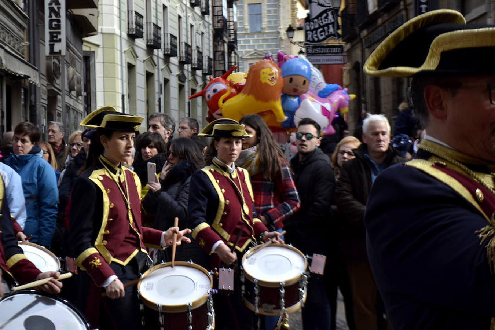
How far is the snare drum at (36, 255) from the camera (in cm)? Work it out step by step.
Edges: (25, 242), (56, 271)
True size ≈ 28.4 cm
Apparent size = √((56 - 25)² + (271 - 242)²) = 42 px
Focal length ≈ 680 px
Distance from the camera = focal length · true size / apparent size = 680 · 28.4 / 42 = 459.8 cm
